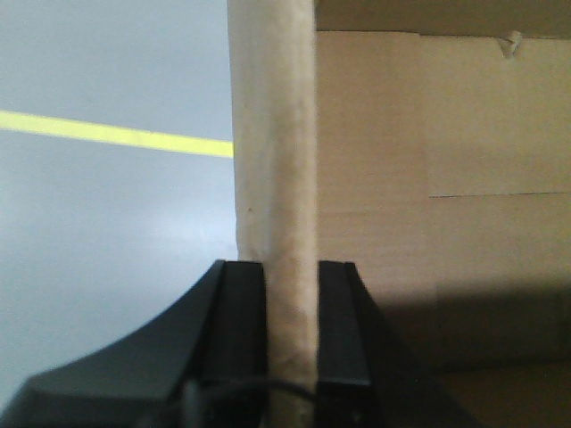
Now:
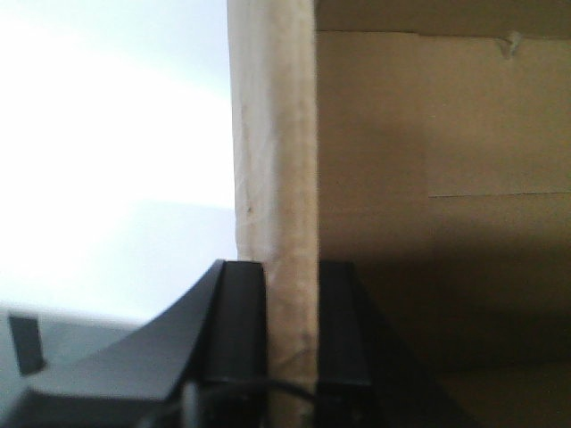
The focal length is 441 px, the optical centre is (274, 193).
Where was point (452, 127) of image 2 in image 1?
[449, 126]
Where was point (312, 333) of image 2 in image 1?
moved
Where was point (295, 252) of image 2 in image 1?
moved
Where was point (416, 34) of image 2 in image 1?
[413, 34]
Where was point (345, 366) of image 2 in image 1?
on the gripper
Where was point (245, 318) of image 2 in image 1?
on the gripper
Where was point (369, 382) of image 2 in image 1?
on the gripper
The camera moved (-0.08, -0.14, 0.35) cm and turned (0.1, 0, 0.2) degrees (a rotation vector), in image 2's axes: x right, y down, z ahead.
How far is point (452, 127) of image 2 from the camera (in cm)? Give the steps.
In image 1: (449, 126)
Lens distortion: small
Corrected for the turn = (449, 126) rotated by (-0.1, 0, -0.2) degrees = (449, 126)
Disparity in x = 449 - 452 = -3 px, too small to triangulate
Estimated depth ≈ 33.9 cm
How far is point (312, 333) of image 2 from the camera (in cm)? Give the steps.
In image 1: it moved, so can't triangulate
Estimated depth ≈ 8.2 cm
